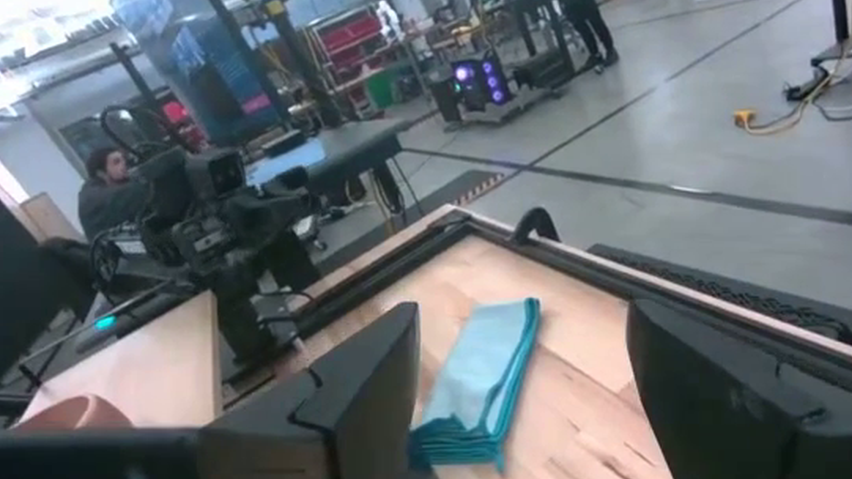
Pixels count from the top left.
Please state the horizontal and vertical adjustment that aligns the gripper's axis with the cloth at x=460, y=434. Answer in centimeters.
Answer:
Shift 2.2 cm to the left and 26.1 cm down.
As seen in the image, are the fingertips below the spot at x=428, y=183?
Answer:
Yes.
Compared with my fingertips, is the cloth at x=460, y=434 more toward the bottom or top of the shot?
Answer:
The cloth at x=460, y=434 is nearer the bottom of the shot than the fingertips.
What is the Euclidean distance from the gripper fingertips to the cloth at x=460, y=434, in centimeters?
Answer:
Something like 36.6 cm.
